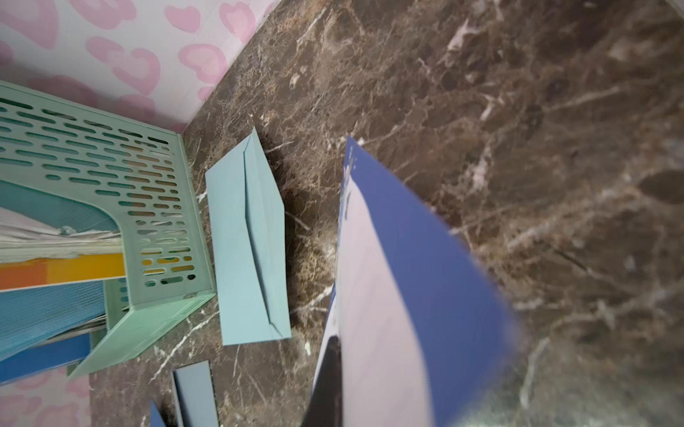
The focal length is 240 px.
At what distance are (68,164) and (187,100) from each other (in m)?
0.181

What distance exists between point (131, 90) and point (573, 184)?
1.650 feet

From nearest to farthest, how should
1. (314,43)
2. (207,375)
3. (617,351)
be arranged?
(617,351) → (314,43) → (207,375)

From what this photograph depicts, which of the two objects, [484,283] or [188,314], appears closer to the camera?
[484,283]

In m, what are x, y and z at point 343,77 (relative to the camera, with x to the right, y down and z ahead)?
(0.004, -0.118, 0.220)

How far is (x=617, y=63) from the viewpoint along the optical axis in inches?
4.93

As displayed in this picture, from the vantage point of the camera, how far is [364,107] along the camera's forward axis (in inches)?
8.14

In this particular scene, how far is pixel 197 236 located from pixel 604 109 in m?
0.407

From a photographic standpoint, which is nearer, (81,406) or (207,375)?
(207,375)

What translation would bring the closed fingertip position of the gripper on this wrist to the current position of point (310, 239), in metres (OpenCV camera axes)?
(-0.029, -0.028, 0.138)

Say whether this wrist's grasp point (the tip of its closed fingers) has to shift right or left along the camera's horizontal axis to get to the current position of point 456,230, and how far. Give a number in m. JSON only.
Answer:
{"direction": "right", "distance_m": 0.079}

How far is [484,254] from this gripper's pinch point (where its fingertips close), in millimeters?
113

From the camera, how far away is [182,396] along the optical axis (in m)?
0.356

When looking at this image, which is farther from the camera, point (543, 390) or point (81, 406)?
point (81, 406)

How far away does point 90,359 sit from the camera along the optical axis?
33.7 cm

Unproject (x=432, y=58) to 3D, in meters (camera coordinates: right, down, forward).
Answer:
(0.069, -0.108, 0.177)

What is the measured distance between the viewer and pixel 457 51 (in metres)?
0.168

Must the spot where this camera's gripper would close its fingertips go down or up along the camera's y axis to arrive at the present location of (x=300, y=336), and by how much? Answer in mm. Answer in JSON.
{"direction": "down", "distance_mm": 62}

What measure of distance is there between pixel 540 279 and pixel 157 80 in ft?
1.582

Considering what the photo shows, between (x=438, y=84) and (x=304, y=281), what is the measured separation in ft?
0.637

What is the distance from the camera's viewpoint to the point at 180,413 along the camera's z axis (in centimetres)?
35.4

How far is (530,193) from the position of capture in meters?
0.143

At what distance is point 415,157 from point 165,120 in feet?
1.415

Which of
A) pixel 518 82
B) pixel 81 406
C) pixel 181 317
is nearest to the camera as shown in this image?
pixel 518 82

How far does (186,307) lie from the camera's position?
31.6 cm

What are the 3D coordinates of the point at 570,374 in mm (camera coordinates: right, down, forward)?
(126, 82, 130)

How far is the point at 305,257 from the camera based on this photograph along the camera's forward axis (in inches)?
9.28
